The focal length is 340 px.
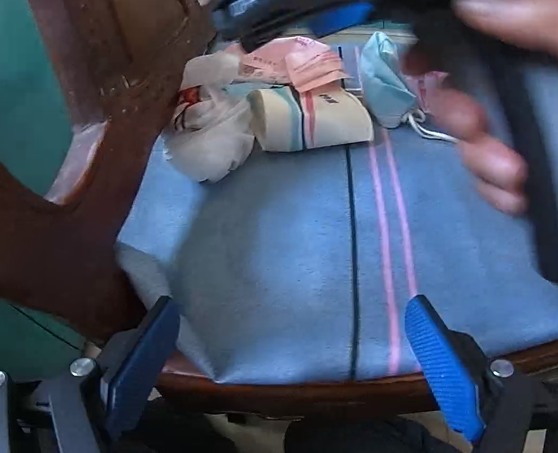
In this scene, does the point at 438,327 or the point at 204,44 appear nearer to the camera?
the point at 438,327

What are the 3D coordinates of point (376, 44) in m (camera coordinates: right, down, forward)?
(0.087, -0.163, 0.259)

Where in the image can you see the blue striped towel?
[305,243]

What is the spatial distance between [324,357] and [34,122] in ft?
2.129

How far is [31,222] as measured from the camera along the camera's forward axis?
0.106 meters

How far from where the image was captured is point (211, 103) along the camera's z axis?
0.229m

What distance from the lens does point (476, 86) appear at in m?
0.099

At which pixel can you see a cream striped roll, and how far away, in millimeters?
(310, 121), 243 millimeters

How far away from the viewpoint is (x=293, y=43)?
0.293 m

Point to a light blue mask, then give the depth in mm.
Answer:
[384,80], 259 mm

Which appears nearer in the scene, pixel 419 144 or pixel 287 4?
pixel 287 4

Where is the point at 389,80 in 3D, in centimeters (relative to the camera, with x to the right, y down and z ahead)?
(9.4, -12.5, 25.6)

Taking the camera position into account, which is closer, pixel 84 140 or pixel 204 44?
pixel 84 140

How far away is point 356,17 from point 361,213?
5.09 inches

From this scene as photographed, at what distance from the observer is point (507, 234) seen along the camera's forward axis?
197 millimetres

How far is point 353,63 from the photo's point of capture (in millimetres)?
350

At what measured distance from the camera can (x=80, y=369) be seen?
0.235 feet

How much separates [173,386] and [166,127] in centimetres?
17.8

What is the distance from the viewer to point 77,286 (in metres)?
0.128

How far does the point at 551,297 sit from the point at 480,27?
17.8cm
